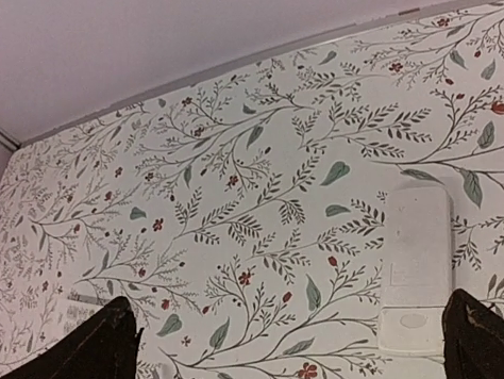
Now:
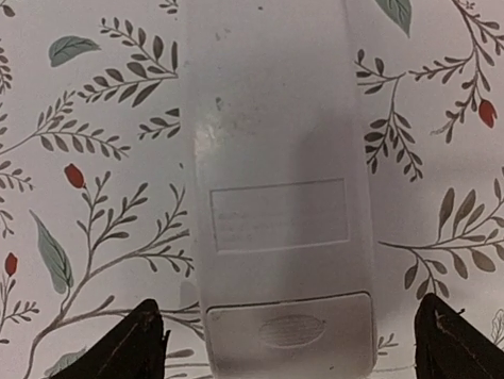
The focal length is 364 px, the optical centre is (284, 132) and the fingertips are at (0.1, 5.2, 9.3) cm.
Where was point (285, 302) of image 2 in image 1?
[412, 308]
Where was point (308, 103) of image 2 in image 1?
[429, 235]
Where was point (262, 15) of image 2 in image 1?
[416, 202]
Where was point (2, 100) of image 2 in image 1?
[298, 227]
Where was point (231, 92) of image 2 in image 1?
[402, 231]
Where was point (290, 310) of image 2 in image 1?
[414, 311]
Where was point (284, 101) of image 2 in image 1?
[421, 234]
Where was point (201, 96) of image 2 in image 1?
[392, 233]
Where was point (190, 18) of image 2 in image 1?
[389, 202]
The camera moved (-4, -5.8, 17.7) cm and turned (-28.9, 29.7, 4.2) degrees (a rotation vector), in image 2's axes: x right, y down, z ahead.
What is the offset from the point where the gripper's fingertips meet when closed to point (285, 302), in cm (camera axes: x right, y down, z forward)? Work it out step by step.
Match in image 1: (412, 308)
Lens distortion: too large to triangulate
Estimated depth ≈ 9.5 cm
Right of the camera ≈ 0.0 cm
Down from the camera ≈ 4.8 cm
From the fingertips = (right, down, depth) - fingertips = (0.0, 4.8, 9.5) - (0.1, 5.2, 9.3) = (-0.1, -0.4, 0.2) cm
Between the fingers? yes
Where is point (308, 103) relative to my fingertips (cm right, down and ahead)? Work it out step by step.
Match in image 1: (429, 235)
Lens distortion: too large to triangulate
Estimated depth ≈ 10.2 cm
Right of the camera = (x - centre x) × depth / focal length = (308 - 284) × 10.2 / 364 = 0.7 cm
Down from the camera = (y - centre y) × depth / focal length = (103 - 132) × 10.2 / 364 = -0.8 cm
From the fingertips = (right, down, depth) - fingertips = (0.7, -0.8, 10.2) - (0.1, 5.2, 9.3) = (0.6, -6.0, 0.9) cm
Between the fingers? no
